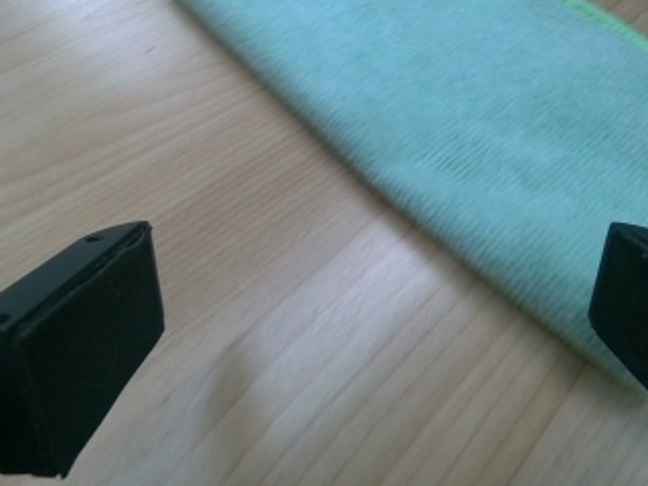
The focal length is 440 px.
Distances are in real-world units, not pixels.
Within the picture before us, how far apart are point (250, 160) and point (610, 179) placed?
121 mm

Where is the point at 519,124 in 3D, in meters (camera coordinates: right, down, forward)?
(0.068, -0.041, 0.148)

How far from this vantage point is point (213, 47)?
0.18 meters

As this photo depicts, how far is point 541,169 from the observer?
5.52 inches

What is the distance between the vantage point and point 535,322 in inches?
4.90

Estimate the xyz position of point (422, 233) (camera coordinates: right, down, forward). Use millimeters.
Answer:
(32, -3, 140)

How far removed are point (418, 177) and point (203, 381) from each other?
0.297ft

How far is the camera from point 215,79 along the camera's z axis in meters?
0.18

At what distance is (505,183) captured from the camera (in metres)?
0.14

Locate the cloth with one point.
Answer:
(525, 142)

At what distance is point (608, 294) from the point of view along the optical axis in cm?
8.1

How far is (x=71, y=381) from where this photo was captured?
0.214 feet

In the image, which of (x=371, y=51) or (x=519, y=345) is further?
(x=371, y=51)

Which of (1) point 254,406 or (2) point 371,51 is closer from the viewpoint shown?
(1) point 254,406

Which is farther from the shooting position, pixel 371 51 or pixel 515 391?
pixel 371 51

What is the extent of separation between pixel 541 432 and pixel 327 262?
0.247 feet

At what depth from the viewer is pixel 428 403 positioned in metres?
0.12

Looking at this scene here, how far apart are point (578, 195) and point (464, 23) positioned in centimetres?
8.5
